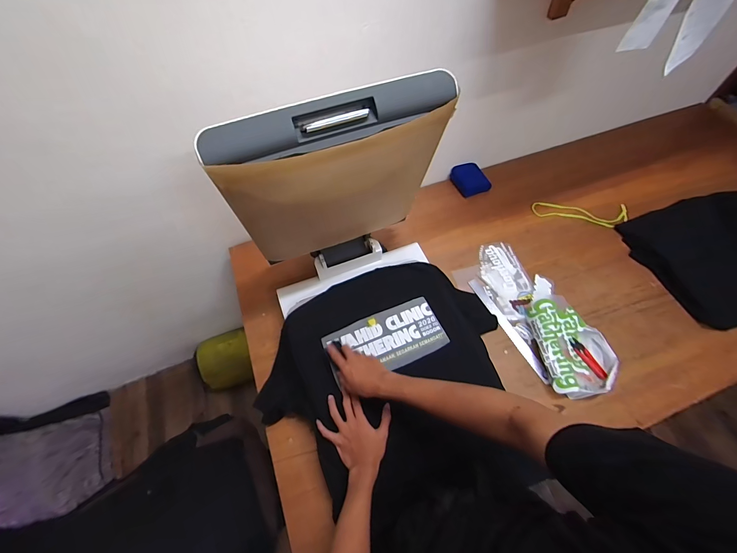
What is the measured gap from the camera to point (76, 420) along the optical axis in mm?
1473

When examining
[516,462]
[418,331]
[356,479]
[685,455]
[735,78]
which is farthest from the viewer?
[735,78]

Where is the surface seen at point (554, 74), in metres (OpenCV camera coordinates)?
(0.620, -0.675, 1.093)

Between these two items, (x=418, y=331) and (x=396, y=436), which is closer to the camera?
(x=396, y=436)

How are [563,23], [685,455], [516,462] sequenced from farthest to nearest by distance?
[563,23] > [516,462] > [685,455]

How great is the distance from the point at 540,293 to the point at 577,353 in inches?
7.43

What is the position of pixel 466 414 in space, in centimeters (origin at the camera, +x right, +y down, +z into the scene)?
(14.9, 21.0, 50.2)

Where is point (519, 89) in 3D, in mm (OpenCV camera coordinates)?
(560, -695, 1217)

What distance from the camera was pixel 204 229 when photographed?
1.63 m

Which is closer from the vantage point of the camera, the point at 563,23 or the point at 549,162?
the point at 563,23

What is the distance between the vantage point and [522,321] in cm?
90.6

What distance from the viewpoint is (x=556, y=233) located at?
1.05m

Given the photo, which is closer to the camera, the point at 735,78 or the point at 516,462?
the point at 516,462

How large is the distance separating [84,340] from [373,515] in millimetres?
1644

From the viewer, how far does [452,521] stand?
0.50 metres

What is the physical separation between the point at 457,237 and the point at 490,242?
0.345ft

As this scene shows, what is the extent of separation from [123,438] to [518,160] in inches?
83.28

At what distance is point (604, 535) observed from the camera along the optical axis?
0.29 meters

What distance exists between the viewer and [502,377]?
88.3 cm

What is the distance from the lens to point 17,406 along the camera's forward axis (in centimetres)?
138.0

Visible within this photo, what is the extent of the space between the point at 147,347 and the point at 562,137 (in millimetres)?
2103

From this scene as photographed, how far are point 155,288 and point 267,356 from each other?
1112 mm

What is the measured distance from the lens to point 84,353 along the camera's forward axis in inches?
60.01
